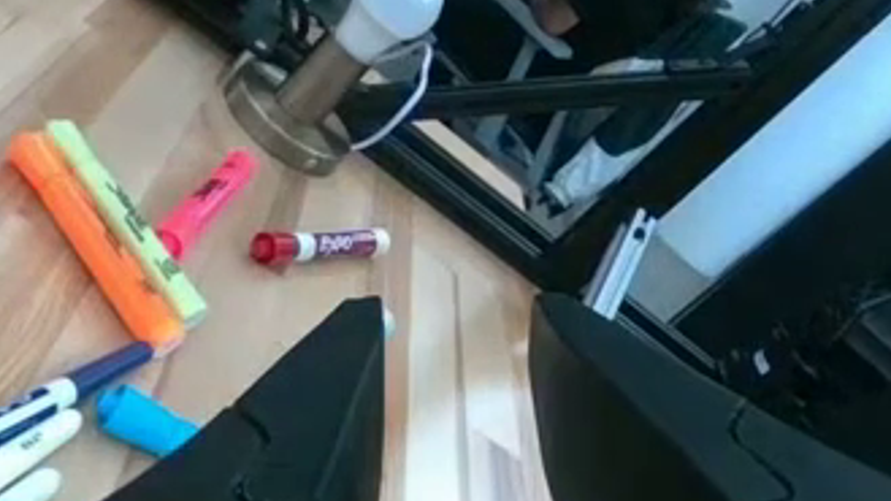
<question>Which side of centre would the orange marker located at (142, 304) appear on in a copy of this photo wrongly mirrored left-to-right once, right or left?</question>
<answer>right</answer>
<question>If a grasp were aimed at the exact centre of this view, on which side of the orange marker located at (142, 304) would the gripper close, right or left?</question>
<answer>right</answer>
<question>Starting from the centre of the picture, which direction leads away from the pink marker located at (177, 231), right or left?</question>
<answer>right</answer>
